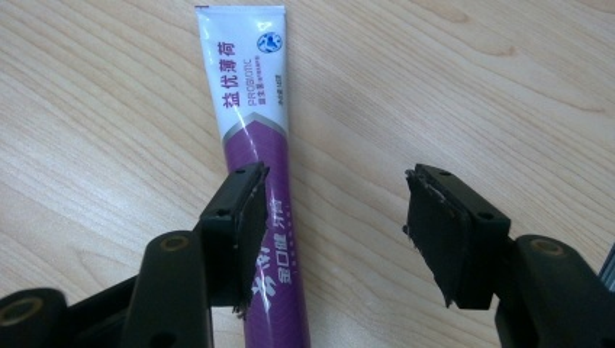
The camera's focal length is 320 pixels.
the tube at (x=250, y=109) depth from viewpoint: 0.15 m
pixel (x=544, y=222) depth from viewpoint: 0.18 m
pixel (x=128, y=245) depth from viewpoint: 0.16 m
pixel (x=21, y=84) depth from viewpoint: 0.16 m
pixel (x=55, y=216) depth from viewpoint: 0.16 m
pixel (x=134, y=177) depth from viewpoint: 0.16 m
